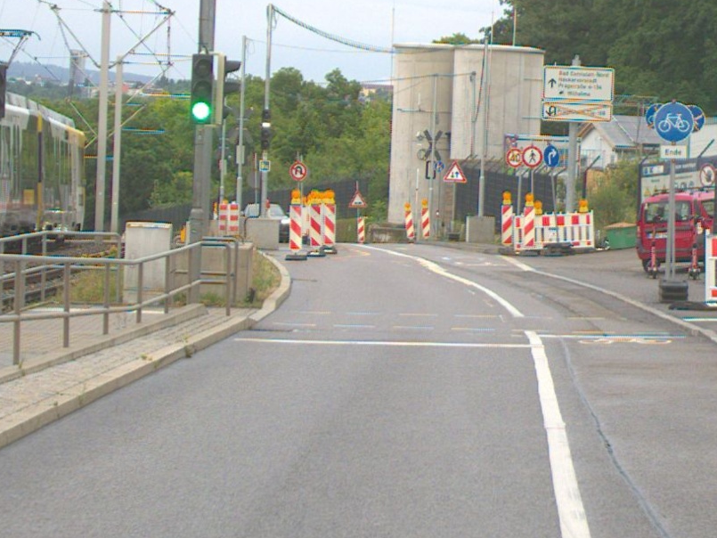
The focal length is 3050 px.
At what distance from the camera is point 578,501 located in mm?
14949

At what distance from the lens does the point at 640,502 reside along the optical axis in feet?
49.2

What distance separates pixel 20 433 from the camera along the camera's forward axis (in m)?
17.7

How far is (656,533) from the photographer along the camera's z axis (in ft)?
44.2
